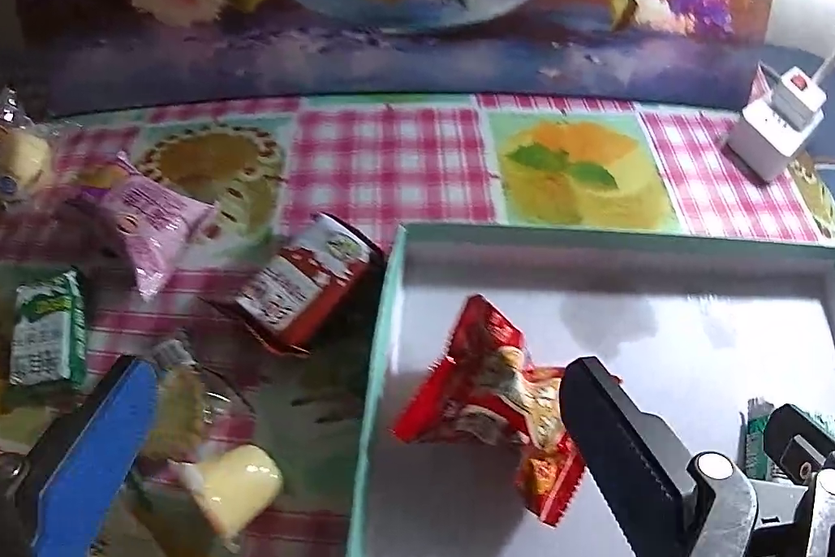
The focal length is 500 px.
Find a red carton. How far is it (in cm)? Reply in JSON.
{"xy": [309, 289], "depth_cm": 23.1}
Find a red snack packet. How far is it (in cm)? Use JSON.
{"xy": [488, 395], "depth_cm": 17.3}
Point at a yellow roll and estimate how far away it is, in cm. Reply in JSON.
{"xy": [240, 484], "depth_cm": 17.7}
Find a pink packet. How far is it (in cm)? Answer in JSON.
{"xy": [155, 224], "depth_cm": 25.3}
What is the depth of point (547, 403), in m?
0.171
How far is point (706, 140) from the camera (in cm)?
29.7
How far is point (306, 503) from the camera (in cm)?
19.5
